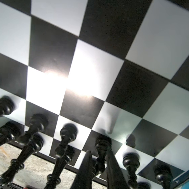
- How far does the TCP still need to travel forward to reach the level of the upright black pawn @ [101, 148]?
- 0.8 centimetres
- lateral delta fingertips to the upright black pawn @ [101, 148]
- 0.4 centimetres to the right
